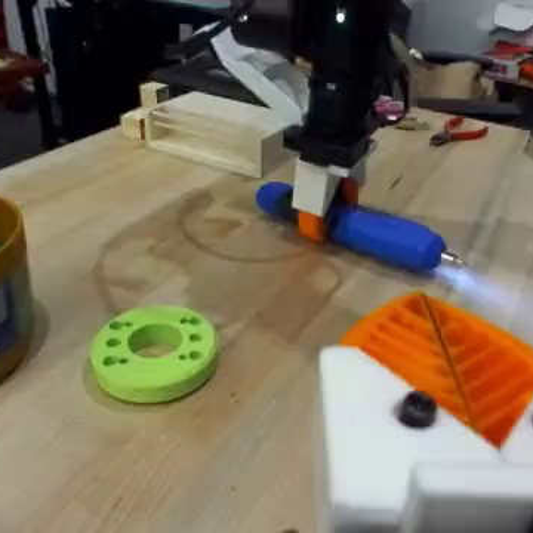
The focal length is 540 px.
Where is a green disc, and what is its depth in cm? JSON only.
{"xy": [156, 345], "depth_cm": 40.4}
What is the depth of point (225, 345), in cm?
41.5
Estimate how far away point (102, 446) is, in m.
0.332
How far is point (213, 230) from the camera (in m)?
0.562
